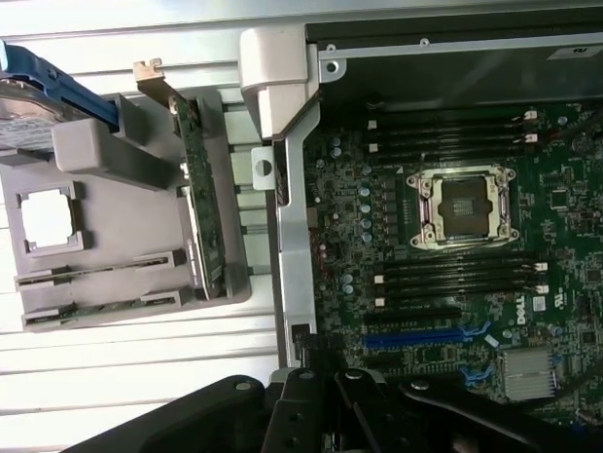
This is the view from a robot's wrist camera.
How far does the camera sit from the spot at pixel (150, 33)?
37.0 cm
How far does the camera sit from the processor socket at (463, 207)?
35.1 cm
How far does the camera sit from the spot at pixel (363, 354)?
35.5 cm
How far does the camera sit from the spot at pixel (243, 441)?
9.7 cm
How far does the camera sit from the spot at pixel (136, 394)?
37.2 cm
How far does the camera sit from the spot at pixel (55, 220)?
34.9 cm
